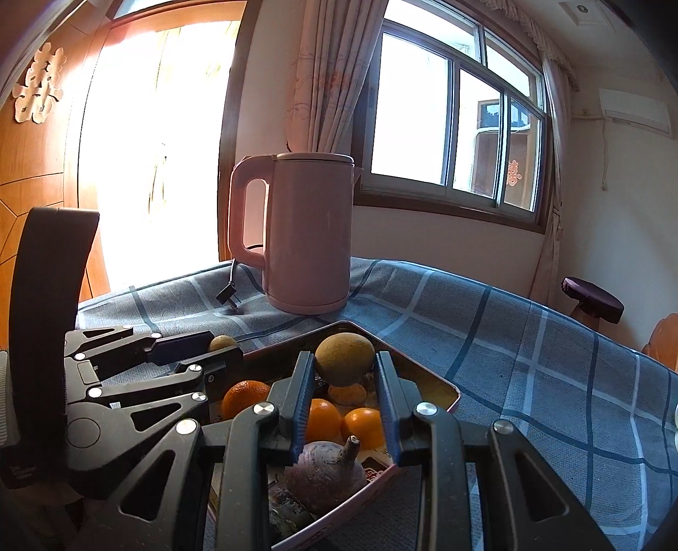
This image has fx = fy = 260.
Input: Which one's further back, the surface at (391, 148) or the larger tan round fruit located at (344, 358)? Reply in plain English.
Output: I think the surface at (391, 148).
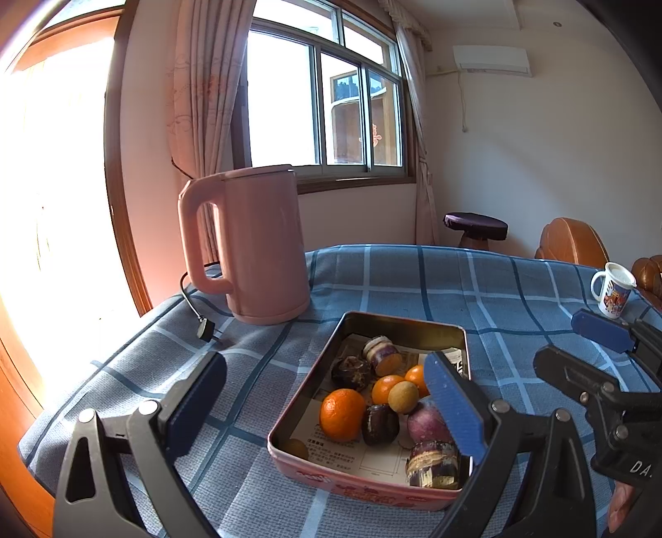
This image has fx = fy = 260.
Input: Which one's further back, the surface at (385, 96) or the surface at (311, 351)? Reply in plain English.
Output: I think the surface at (385, 96).
